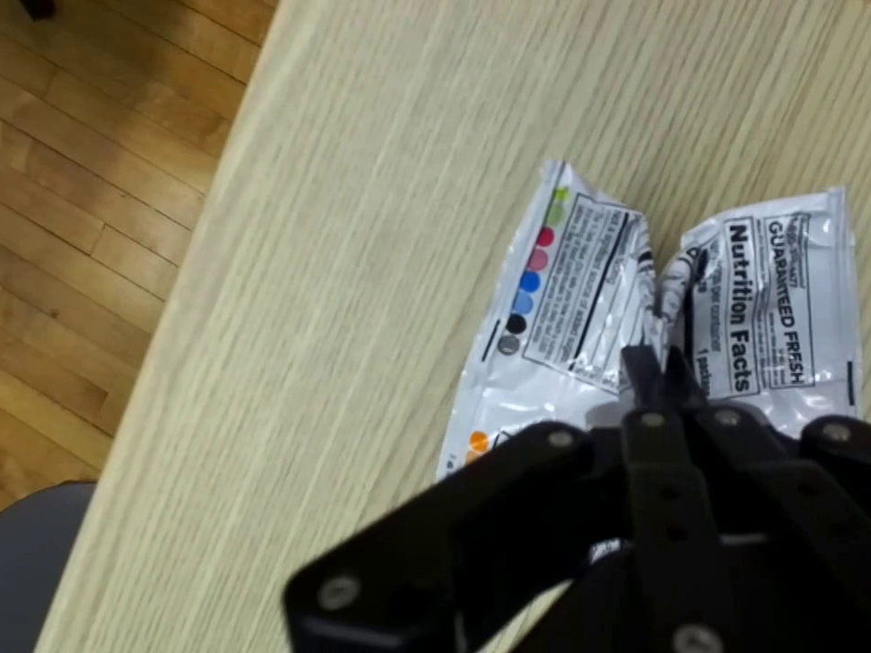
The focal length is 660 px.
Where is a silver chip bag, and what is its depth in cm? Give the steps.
Location: (769, 320)
Edge pixels: (685, 320), (857, 309)
Apparent span = sqrt((857 - 685)^2 + (320 - 309)^2) = 172 px
Actual span: about 4.5 cm
Distance = focal length * actual span / apparent span = 660 * 4.5 / 172 = 17.3 cm
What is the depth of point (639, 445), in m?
0.114
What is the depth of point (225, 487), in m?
0.235
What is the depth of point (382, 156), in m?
0.221
